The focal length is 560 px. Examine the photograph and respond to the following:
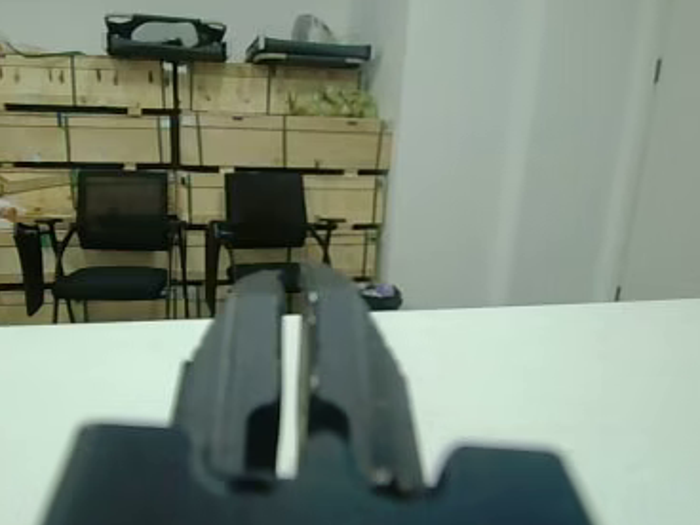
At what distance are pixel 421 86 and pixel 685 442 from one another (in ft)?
9.373

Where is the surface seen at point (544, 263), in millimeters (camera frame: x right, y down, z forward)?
(1090, 16, 3325)

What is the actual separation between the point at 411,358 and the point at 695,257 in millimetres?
2704

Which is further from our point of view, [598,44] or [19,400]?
[598,44]

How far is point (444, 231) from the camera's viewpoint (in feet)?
10.678

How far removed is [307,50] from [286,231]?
1050 mm

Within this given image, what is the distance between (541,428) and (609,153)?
3.123m

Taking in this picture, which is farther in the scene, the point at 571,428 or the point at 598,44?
the point at 598,44

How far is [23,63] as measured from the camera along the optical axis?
9.566 ft

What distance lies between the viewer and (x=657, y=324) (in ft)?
2.343

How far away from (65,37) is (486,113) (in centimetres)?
236.1

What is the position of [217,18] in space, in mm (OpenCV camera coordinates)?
(-777, -1417, 3402)

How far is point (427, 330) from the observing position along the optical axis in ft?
2.131

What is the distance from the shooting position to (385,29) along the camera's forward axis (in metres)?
3.203

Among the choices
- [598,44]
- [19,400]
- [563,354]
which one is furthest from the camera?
[598,44]

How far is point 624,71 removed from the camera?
3.148 m

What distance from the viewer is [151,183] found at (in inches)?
112.03

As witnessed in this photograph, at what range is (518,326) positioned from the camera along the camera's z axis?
0.676m

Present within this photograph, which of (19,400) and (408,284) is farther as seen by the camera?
(408,284)

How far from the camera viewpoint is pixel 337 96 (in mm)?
3473

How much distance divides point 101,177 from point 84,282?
560 millimetres

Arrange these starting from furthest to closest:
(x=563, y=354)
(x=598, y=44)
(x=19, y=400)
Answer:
(x=598, y=44) → (x=563, y=354) → (x=19, y=400)

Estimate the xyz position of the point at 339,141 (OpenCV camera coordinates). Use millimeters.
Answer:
(-68, -695, 3387)
